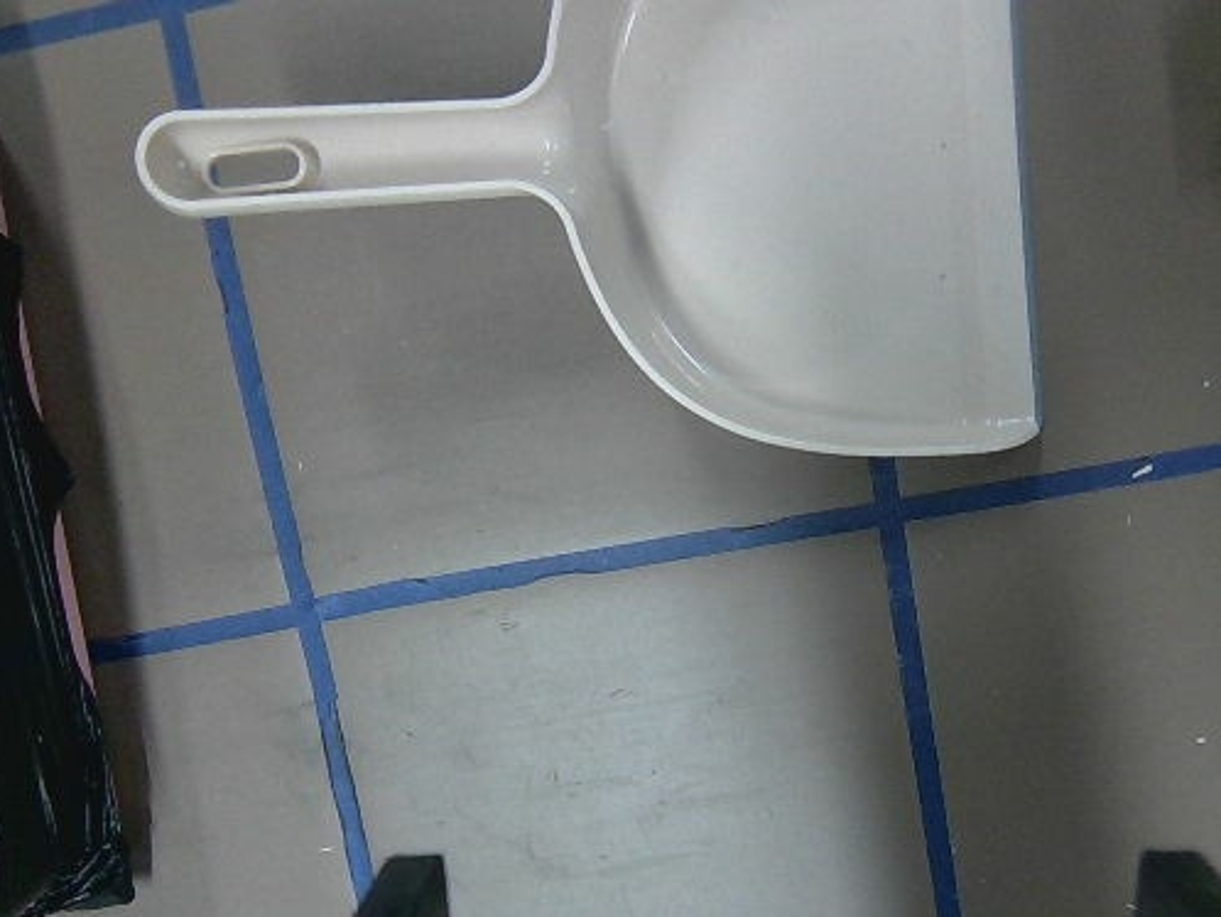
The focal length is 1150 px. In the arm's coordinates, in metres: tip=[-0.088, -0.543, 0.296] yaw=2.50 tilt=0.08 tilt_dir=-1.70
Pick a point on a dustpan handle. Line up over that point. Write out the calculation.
Dustpan handle: pixel (393, 153)
Spot straight below the gripper: (786, 579)
Gap right in the image: about -0.123 m
Gap up in the image: about 0.148 m
Image right, in the arm's axes = (cos(yaw), sin(yaw)) = (cos(2.50), sin(2.50)) = (-0.801, 0.598)
Image up, in the arm's axes = (-sin(yaw), cos(yaw)) = (-0.598, -0.801)
Move = gap right * image right + gap up * image up = -0.123 * (-0.801, 0.598) + 0.148 * (-0.598, -0.801) = (0.010, -0.192) m
Goal = tip + move = (-0.088, -0.543) + (0.010, -0.192) = (-0.078, -0.735) m
Length of the move = sqrt(0.010^2 + (-0.192)^2) = 0.192 m
Lined up to begin with (within 0.02 m)? 0.192 >= 0.02, so no
